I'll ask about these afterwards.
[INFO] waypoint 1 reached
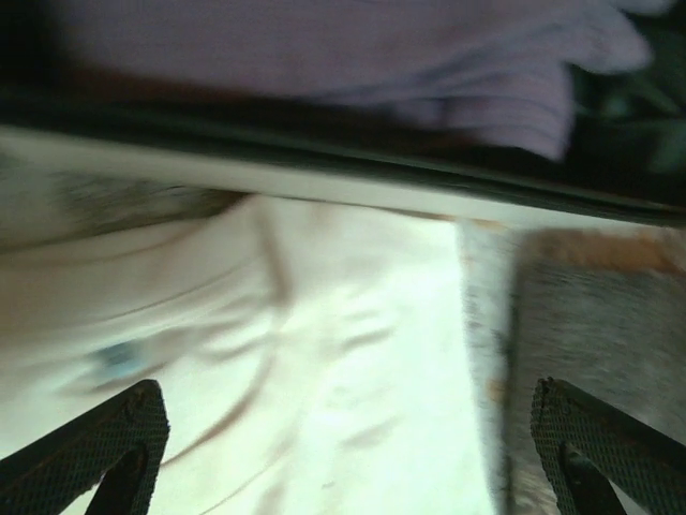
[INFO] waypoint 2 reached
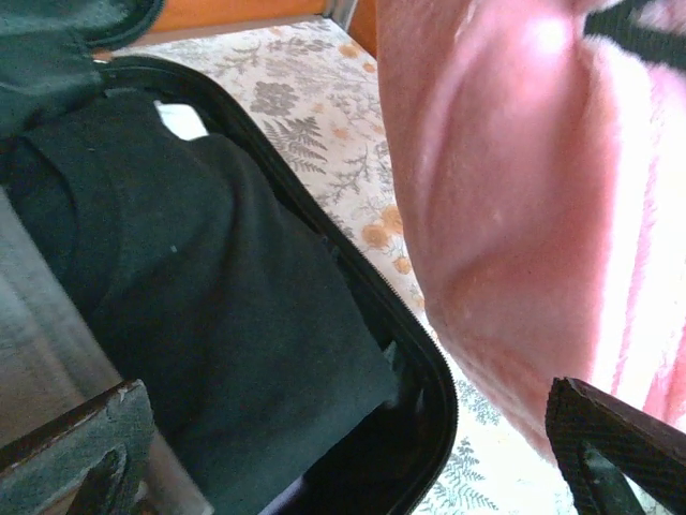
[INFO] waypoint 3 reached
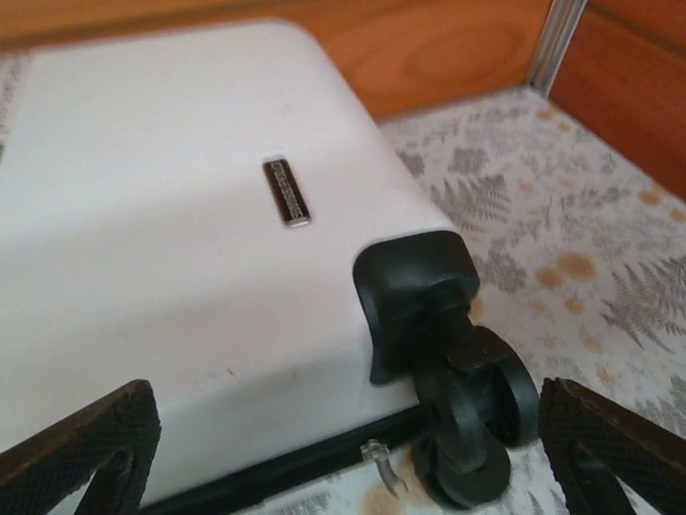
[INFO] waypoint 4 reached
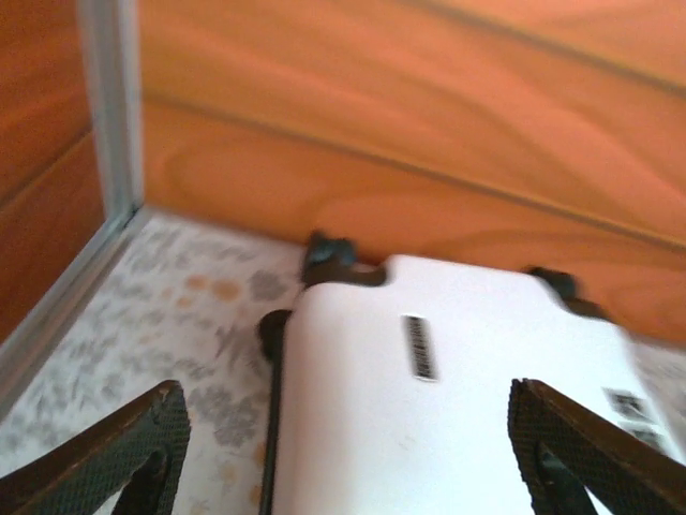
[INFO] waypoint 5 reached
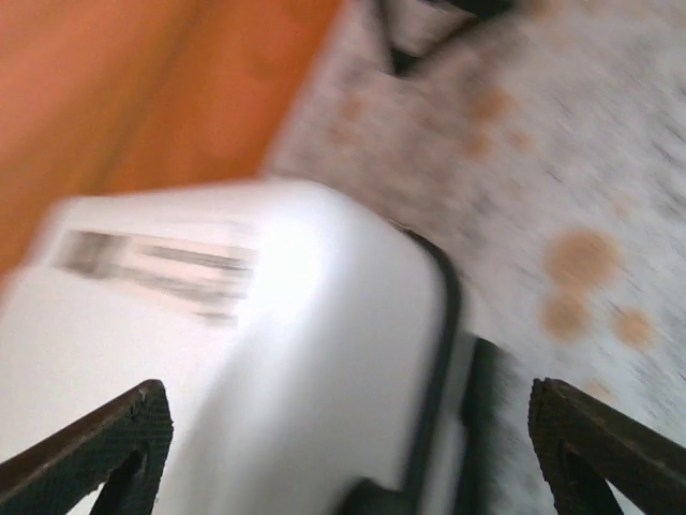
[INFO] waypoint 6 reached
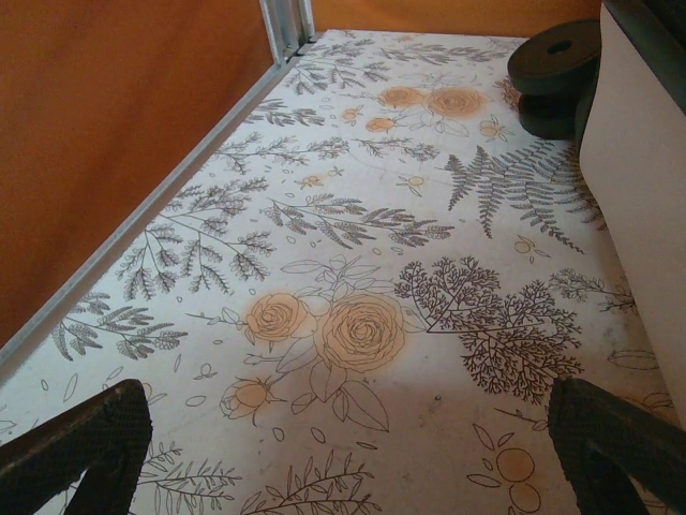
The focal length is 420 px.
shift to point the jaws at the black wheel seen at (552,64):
4.6 in to the right; 2.6 in up
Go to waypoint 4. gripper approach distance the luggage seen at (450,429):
4.7 in
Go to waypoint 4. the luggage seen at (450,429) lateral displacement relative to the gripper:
2.6 in to the right
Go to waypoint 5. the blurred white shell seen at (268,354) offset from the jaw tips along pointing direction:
1.7 in
